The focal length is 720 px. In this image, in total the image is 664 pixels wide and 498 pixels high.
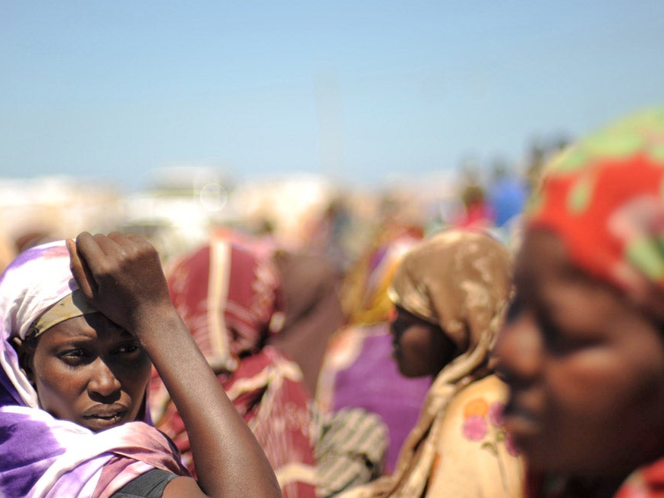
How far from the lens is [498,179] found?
496 inches

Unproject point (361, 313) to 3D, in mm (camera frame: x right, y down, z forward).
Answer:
(305, 663, 7414)

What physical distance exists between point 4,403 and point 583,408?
5.06 feet

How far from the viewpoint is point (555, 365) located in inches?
36.1

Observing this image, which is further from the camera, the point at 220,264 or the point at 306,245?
the point at 306,245

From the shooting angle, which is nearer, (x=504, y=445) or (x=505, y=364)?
(x=505, y=364)

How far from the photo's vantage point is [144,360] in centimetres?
188

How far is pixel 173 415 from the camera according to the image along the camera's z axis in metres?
3.05

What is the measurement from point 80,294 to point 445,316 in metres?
1.41

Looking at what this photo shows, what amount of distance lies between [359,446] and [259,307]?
2.69ft

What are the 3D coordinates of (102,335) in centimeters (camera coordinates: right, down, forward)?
(-58, 22, 180)

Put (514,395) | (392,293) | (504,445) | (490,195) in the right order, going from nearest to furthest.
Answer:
(514,395)
(504,445)
(392,293)
(490,195)

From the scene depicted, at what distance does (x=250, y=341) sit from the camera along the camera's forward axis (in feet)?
11.2

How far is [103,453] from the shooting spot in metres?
1.68

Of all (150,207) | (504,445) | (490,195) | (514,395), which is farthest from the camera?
(150,207)

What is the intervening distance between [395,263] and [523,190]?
3084 millimetres

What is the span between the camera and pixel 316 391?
537 centimetres

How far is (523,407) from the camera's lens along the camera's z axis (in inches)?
37.9

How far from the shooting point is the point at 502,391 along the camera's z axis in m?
2.44

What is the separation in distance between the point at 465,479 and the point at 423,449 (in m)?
0.26

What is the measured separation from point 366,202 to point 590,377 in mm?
40994

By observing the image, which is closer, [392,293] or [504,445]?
[504,445]

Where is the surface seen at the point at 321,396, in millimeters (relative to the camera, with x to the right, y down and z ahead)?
(-77, 1066, 5167)
